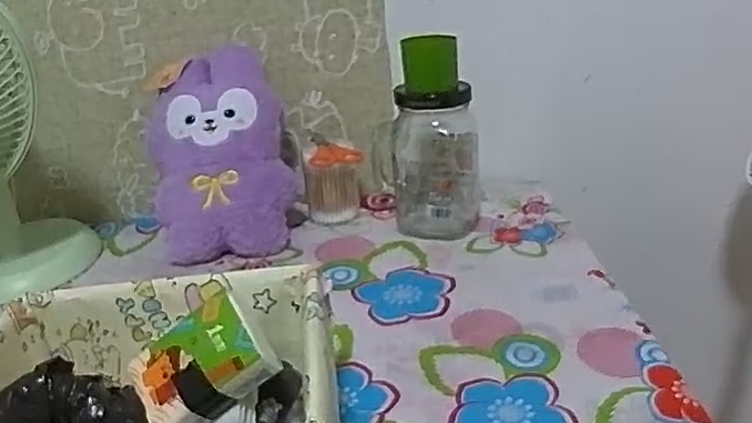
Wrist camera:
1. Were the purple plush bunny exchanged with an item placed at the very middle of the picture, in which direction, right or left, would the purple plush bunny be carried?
Right
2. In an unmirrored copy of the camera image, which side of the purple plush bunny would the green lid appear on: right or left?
Right
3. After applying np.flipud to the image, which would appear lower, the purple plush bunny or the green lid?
The green lid
